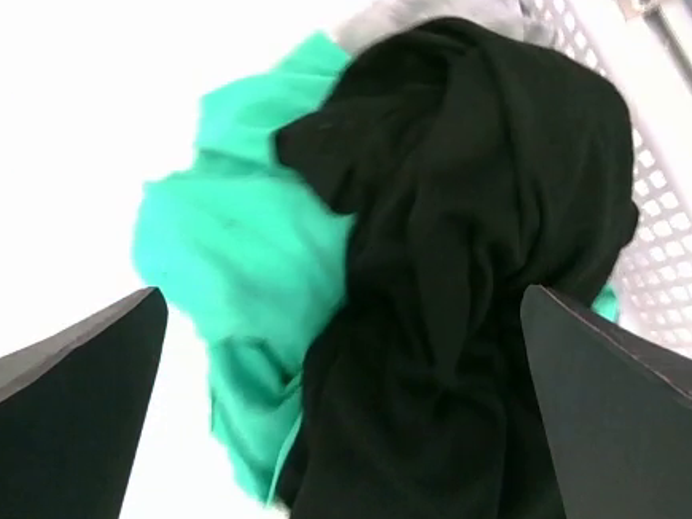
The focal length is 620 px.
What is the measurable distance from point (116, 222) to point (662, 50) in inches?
13.94

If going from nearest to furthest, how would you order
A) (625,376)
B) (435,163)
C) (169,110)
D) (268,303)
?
(625,376) < (435,163) < (268,303) < (169,110)

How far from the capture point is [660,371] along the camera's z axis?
93 mm

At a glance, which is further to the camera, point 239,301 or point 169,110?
point 169,110

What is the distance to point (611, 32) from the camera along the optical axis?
26.3 cm

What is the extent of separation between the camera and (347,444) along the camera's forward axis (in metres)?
0.24

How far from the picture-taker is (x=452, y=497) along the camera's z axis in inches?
8.92

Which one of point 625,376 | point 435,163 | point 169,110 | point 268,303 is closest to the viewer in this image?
point 625,376

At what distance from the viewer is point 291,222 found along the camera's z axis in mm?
256

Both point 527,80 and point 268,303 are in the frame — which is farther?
point 268,303

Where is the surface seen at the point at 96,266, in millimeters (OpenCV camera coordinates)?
(-171, 5, 425)

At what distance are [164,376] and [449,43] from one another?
0.933ft

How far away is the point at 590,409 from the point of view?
0.362 ft

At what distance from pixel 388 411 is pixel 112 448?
0.13 meters

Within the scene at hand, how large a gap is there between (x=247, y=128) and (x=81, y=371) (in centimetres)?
18.1

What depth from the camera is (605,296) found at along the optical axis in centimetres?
27.4

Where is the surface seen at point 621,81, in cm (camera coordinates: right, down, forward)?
(11.8, -7.6, 26.2)

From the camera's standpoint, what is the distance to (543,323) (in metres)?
0.14

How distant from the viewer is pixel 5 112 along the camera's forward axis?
0.45m

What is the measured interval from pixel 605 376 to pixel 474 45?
159 mm

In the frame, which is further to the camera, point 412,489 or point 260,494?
point 260,494

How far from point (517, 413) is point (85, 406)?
0.572 ft

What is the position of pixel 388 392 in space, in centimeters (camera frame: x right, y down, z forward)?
(1.6, 5.0, 23.9)
